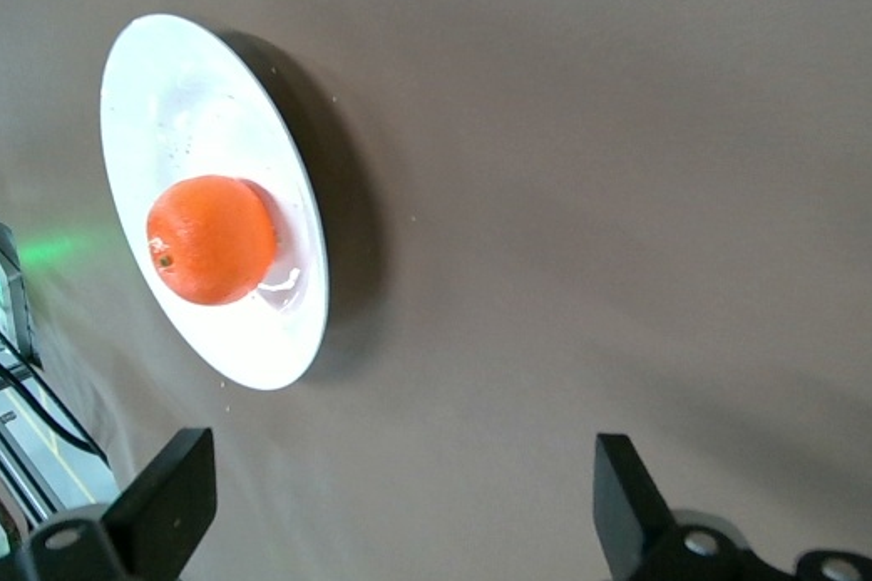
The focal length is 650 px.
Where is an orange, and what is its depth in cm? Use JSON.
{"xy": [211, 238], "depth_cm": 33.5}
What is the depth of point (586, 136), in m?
0.23
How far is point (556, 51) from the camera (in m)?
0.23
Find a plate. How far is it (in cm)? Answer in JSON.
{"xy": [186, 113], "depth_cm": 38.4}
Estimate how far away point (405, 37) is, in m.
0.27
